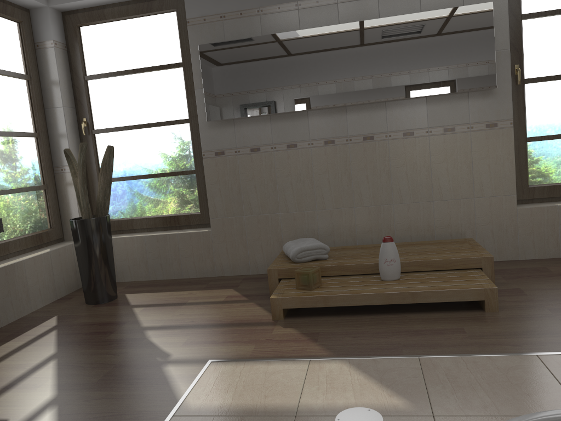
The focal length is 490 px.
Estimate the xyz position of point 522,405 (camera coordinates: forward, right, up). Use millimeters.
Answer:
(1744, 868, -701)

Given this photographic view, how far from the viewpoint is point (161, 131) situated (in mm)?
4272

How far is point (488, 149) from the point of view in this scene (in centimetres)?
365

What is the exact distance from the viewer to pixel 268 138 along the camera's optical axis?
393 cm

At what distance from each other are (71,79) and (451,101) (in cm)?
325

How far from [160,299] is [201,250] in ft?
2.17

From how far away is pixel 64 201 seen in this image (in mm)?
4311

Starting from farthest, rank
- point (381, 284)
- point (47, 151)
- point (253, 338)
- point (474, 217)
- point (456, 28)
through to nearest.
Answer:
1. point (47, 151)
2. point (474, 217)
3. point (456, 28)
4. point (381, 284)
5. point (253, 338)

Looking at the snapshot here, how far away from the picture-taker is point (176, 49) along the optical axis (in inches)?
164

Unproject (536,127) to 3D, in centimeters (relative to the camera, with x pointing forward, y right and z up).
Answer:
(375, 197, 64)

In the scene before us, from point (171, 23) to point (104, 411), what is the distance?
3.23 meters

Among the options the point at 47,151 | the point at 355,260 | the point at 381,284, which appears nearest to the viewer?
the point at 381,284

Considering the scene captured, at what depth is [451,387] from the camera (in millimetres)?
1918

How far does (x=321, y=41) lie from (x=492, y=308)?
2243 millimetres

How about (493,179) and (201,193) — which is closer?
(493,179)

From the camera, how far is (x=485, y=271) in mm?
3052

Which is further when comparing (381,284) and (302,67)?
(302,67)

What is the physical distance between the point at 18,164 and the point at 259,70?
6.75 feet

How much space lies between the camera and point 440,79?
11.7 feet

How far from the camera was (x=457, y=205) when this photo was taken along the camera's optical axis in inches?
147

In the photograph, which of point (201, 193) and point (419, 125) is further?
point (201, 193)

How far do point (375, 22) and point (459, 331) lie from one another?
2.31 meters

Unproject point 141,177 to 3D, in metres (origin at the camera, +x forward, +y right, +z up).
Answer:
(4.34, -1.25, 0.29)
